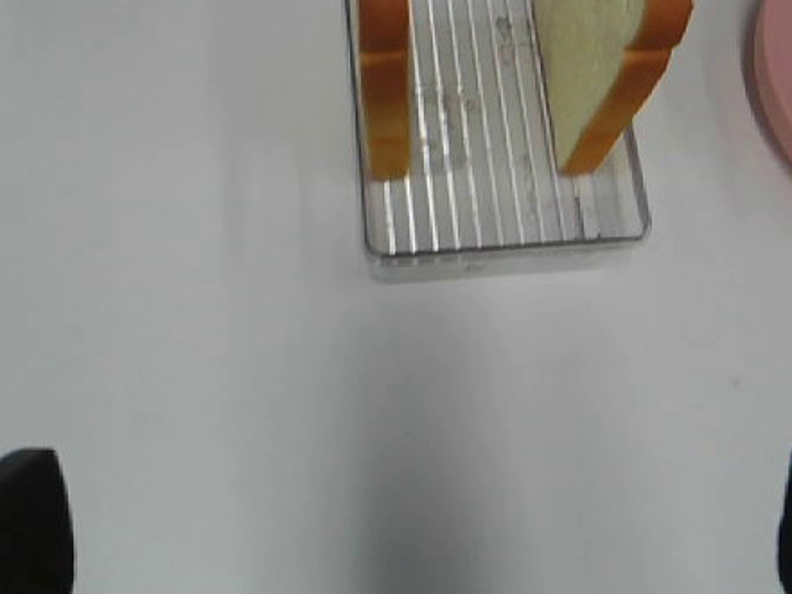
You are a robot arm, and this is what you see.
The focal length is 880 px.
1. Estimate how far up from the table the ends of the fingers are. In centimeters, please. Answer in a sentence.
To bring its tips level with the table, the hand must descend 29 centimetres.
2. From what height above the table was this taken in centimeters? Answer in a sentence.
The lens's height over the table is 41 centimetres.
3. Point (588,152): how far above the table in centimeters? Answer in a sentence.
Relative to the table, the height of point (588,152) is 3 centimetres.
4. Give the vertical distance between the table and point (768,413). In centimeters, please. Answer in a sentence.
Measured up from the table, point (768,413) is at 0 centimetres.
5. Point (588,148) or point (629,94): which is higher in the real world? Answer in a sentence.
Of point (588,148) and point (629,94), point (629,94) is higher.
